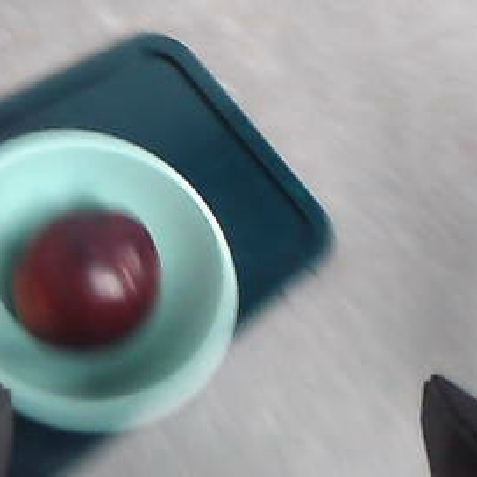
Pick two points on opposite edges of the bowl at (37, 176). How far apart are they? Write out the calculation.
Real size ≈ 12.9 cm
Opposite edges: (35, 134), (132, 426)
Size in the image = √((132 - 35)² + (426 - 134)²) = 308 px
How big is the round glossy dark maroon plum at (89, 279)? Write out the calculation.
Real size ≈ 6.2 cm
Opposite edges: (14, 279), (158, 279)
Size in the image = 158 - 14 = 144 px
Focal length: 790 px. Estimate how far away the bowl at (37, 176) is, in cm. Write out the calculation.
Depth = focal length · real size / size in the image = 790 · 12.9 / 308 = 33.1 cm
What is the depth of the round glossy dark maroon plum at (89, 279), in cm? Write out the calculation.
Depth = focal length · real size / size in the image = 790 · 6.2 / 144 = 34.0 cm
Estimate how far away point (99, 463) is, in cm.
34.9
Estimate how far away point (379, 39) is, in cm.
53.4
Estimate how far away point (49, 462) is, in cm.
33.9
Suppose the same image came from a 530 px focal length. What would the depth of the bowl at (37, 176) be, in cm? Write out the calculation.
Depth = focal length · real size / size in the image = 530 · 12.9 / 308 = 22.2 cm
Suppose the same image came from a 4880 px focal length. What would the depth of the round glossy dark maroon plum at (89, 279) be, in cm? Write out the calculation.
Depth = focal length · real size / size in the image = 4880 · 6.2 / 144 = 210.1 cm
